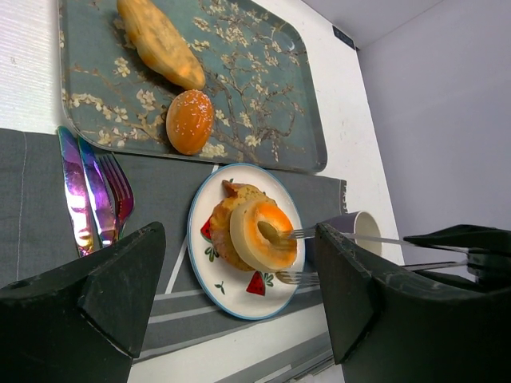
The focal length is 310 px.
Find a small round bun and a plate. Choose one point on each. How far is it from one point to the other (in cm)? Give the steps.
Small round bun: at (190, 111), depth ~ 36.0 cm
Plate: at (252, 295), depth ~ 40.7 cm
Difference in the image plane ~ 23.8 cm
Depth difference = 40.7 - 36.0 = 4.7 cm
Total distance = sqrt(difference in the image plane**2 + depth difference**2) = sqrt(23.8**2 + 4.7**2) = 24.3 cm
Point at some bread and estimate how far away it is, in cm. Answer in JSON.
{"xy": [240, 193], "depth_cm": 39.9}
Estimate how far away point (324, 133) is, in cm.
64.6
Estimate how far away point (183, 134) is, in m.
0.358
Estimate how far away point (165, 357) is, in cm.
32.2
